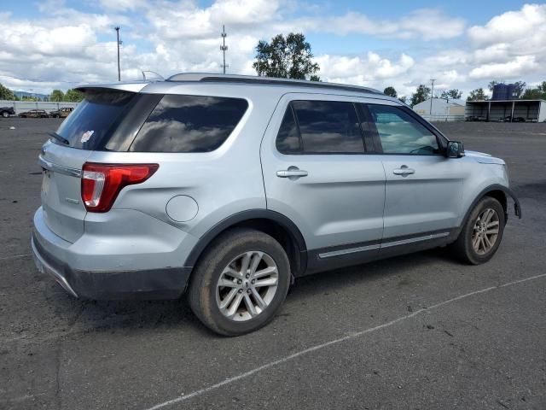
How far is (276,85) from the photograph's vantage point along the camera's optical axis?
12.2 feet

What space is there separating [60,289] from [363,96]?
3.23 metres

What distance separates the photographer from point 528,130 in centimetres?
4456

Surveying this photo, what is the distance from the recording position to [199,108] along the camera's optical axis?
10.8 ft

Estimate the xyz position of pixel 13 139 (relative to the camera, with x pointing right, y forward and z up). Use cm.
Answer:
(-1229, 2248, 309)

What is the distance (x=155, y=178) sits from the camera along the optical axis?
2990 mm

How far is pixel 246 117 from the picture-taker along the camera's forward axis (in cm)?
347

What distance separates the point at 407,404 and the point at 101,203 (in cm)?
217

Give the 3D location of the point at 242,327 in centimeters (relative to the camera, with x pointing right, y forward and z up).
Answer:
(-22, 346, -89)

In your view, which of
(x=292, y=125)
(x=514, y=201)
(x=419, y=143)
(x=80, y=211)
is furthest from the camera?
(x=514, y=201)

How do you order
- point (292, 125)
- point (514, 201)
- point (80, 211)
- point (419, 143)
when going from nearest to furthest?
1. point (80, 211)
2. point (292, 125)
3. point (419, 143)
4. point (514, 201)

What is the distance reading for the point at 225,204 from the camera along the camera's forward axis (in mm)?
3221

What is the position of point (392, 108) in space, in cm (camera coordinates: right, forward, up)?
(112, 447, 90)

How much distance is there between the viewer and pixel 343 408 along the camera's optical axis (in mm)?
2664

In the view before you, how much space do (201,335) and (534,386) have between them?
2.20 meters

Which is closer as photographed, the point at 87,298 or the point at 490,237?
the point at 87,298

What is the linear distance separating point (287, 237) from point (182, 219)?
0.96m

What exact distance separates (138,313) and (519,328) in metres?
2.99

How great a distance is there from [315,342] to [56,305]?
219cm

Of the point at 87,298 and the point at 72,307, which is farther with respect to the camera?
the point at 72,307

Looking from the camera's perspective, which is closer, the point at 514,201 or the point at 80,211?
the point at 80,211

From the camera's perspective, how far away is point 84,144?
3.20 meters

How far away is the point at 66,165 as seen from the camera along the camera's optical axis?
3.16 meters
